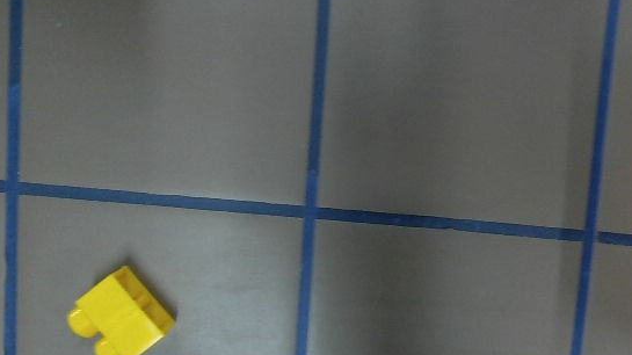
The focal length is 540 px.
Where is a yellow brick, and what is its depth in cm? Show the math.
Pixel: (118, 318)
Edges: (91, 288), (146, 349)
Size in pixels = √((146 − 91)² + (349 − 288)²) = 82 px
Real size ≈ 6.3 cm
Depth = focal length × real size ÷ size in pixels = 540 × 6.3 ÷ 82 = 41.5 cm
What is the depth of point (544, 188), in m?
0.457
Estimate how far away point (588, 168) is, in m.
0.457
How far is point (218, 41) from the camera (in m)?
0.431
